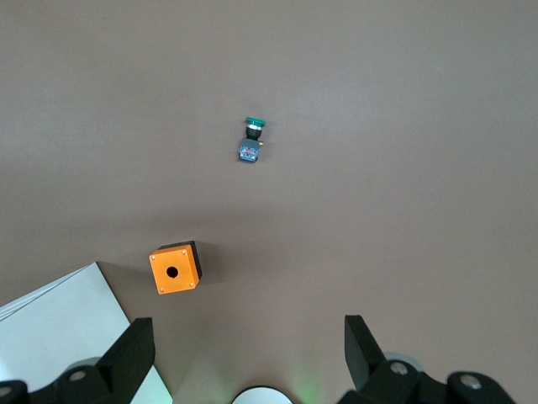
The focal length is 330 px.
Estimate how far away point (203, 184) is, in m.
0.639
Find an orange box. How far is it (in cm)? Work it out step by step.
Position in the image: (174, 263)
Endpoints: (170, 245), (181, 290)
Size in pixels = sqrt((181 - 170)^2 + (290 - 245)^2) = 46 px
Real size ≈ 8.9 cm
Distance = focal length * real size / size in pixels = 330 * 8.9 / 46 = 63.8 cm
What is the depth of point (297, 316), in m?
0.680
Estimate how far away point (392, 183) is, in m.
0.631
